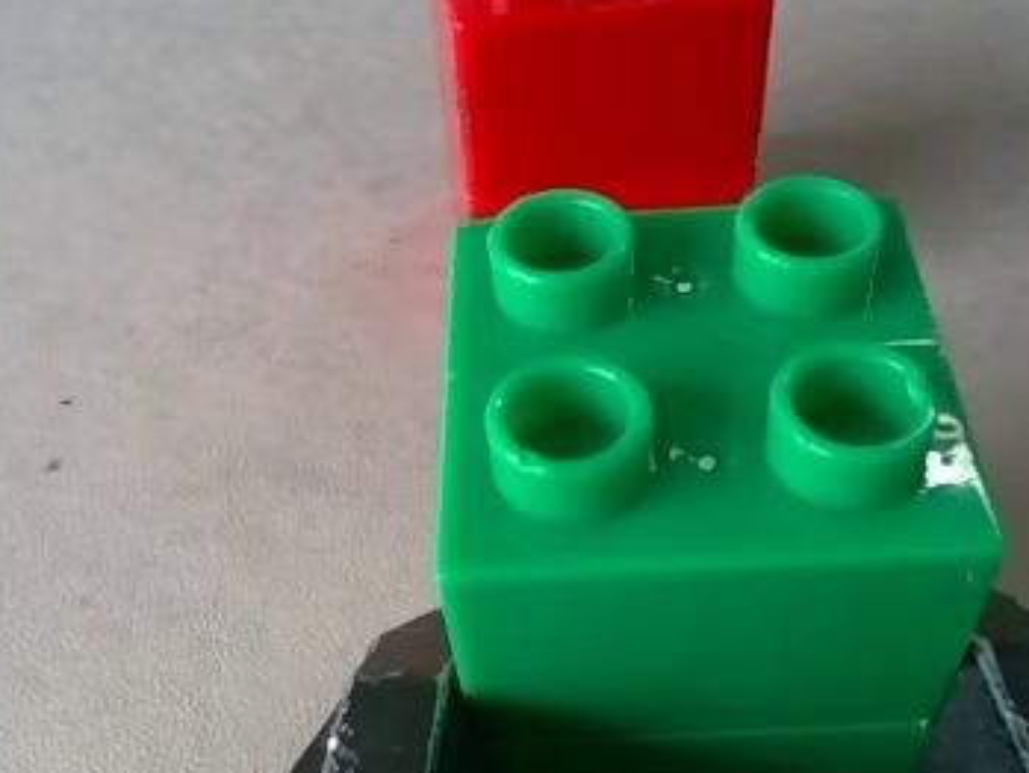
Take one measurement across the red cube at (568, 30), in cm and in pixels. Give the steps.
Actual size ≈ 3.2 cm
Edge pixels: (438, 35), (771, 23)
Size in the image = √((771 - 438)² + (35 - 23)²) = 333 px
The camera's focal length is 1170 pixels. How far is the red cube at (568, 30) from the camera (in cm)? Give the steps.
Distance = focal length × actual size / size in the image = 1170 × 3.2 / 333 = 11.2 cm
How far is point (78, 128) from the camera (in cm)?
17.9
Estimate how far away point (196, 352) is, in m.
0.140
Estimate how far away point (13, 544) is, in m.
0.120
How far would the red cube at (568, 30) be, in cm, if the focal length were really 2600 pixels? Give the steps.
Distance = focal length × actual size / size in the image = 2600 × 3.2 / 333 = 25.0 cm
